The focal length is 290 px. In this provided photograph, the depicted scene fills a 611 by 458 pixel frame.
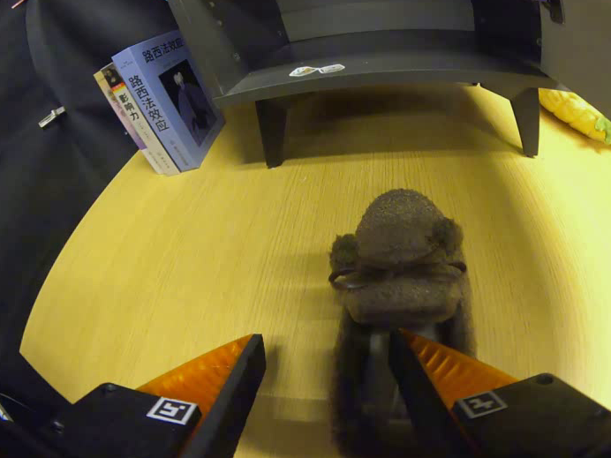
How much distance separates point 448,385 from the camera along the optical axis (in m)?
0.09

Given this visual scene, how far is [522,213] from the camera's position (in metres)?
0.22

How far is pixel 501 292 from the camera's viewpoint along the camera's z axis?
183 millimetres

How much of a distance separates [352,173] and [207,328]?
0.24 meters

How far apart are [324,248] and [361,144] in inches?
6.95

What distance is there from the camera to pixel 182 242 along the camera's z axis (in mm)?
316

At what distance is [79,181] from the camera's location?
0.69m

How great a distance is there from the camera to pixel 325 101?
1.494 ft

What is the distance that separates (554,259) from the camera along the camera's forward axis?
179mm

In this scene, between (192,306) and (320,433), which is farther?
(192,306)

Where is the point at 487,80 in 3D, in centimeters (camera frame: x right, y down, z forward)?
(16.2, -15.3, 18.9)

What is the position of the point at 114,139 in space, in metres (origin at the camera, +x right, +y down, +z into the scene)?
(-0.615, -0.314, 0.735)

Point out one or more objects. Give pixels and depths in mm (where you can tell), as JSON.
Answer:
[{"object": "shoe cabinet", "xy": [364, 71], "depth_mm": 218}, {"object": "fuzzy brown shoe", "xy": [398, 277]}, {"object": "tabletop", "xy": [178, 261], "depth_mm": 296}]

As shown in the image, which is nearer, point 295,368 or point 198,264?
point 295,368

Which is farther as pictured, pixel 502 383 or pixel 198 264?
pixel 198 264

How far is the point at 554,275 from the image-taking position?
0.561ft

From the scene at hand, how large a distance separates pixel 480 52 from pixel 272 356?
407mm

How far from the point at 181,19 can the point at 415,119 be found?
328mm
